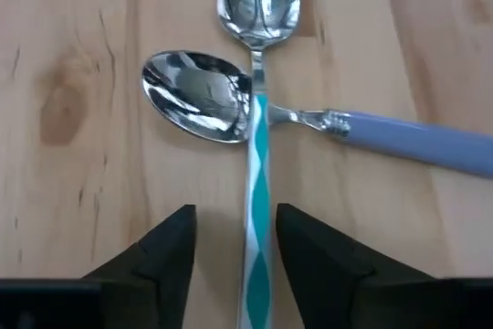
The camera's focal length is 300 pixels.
Coming at the teal-and-white striped handle located at column 256, row 302 from the side opposite the light blue spoon handle located at column 464, row 151: is that the right or left in the camera image?
(1) right
(2) left
Answer: 2
Dragging a cursor across the photo from the right edge to the left edge, which would it pass first, the teal-and-white striped handle located at column 256, row 302 or the light blue spoon handle located at column 464, row 151?
(1) the light blue spoon handle
(2) the teal-and-white striped handle
Answer: 1
A horizontal line sweeps up the photo from the bottom edge. Which of the teal-and-white striped handle located at column 256, row 302 or the light blue spoon handle located at column 464, row 151 does it touch first?
(1) the teal-and-white striped handle
(2) the light blue spoon handle
Answer: 1
